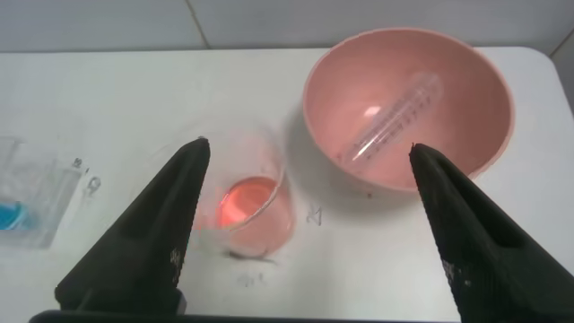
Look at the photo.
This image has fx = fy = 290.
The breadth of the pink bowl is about 15 centimetres.
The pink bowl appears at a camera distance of 24 centimetres.
